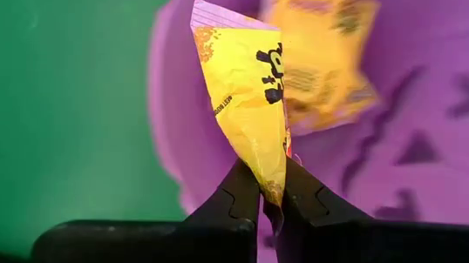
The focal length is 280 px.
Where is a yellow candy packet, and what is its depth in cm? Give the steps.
Location: (237, 41)
Edge pixels: (230, 10), (280, 206)
Size in pixels = sqrt((280 - 230)^2 + (206 - 10)^2) = 202 px
Actual size ≈ 6.3 cm
Depth = focal length * actual size / size in pixels = 280 * 6.3 / 202 = 8.7 cm
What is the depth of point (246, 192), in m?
0.072
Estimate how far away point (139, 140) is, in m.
0.234
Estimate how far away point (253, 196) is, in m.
0.071
